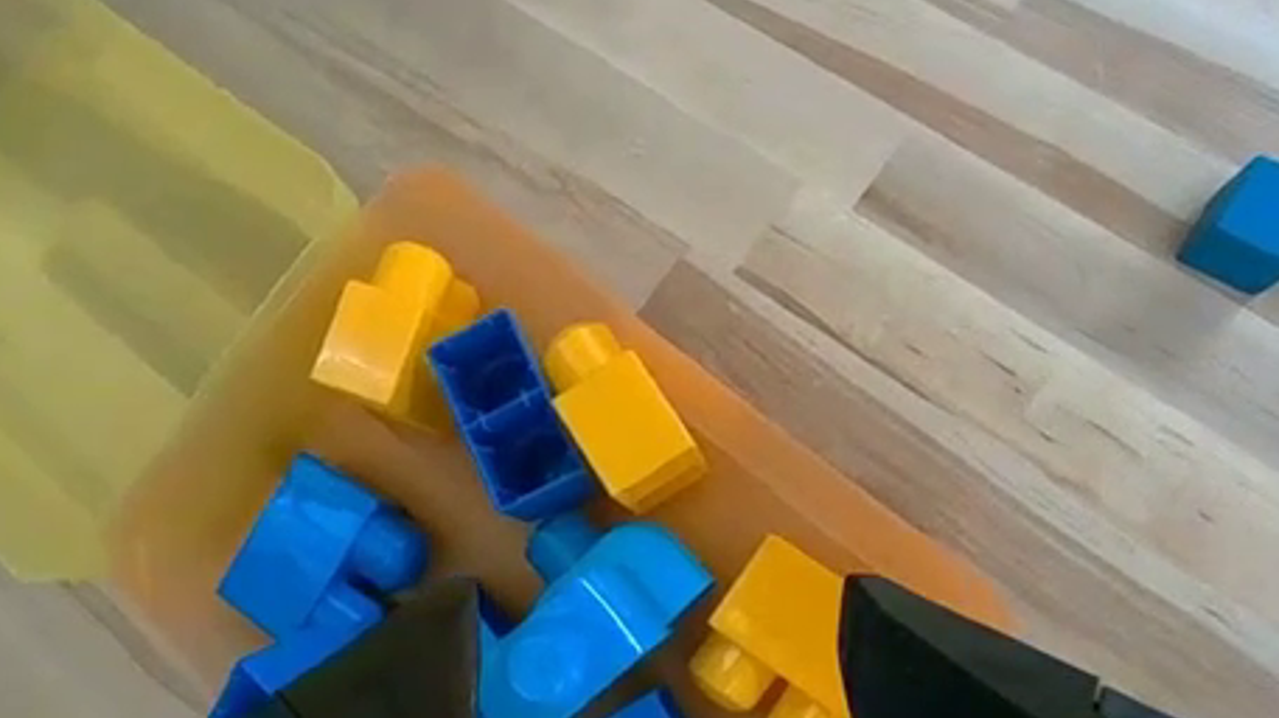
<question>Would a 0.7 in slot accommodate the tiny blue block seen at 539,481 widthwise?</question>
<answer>No.</answer>
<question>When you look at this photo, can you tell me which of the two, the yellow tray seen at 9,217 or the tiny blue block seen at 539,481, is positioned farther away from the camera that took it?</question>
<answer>The yellow tray.</answer>
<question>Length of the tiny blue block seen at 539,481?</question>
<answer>2.7 in.</answer>
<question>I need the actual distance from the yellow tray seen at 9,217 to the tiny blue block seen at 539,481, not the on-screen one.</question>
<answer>12.2 in.</answer>
